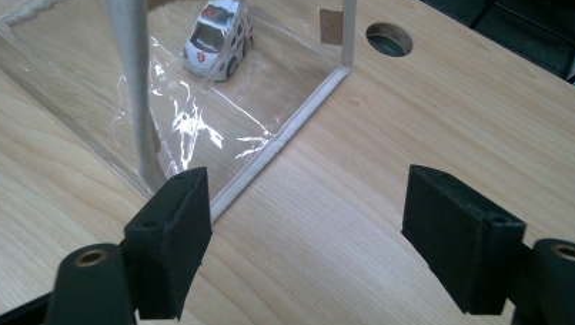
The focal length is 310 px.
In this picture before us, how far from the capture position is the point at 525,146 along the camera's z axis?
276mm

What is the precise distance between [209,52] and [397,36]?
0.205 metres

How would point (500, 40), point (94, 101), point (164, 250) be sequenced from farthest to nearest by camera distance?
point (500, 40) → point (94, 101) → point (164, 250)

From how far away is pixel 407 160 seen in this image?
9.81 inches

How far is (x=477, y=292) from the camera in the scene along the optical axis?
7.1 cm

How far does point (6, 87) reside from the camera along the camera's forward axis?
0.736ft

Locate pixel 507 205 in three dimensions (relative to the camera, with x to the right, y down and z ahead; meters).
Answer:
(0.172, 0.034, 0.244)

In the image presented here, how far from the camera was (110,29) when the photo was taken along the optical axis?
264 mm

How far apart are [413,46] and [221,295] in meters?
0.289

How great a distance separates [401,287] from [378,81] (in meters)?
0.175

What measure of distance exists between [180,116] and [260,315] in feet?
0.500

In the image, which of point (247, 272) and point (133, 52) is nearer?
point (133, 52)

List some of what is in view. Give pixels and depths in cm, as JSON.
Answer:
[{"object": "ambulance-like car", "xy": [219, 37], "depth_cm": 23.3}]

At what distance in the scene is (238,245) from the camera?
199 millimetres

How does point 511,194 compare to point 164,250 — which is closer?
point 164,250

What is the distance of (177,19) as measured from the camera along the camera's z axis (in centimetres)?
28.1

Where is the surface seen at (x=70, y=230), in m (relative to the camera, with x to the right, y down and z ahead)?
(-0.134, 0.042, 0.187)

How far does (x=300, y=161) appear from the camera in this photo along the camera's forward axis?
0.233 meters
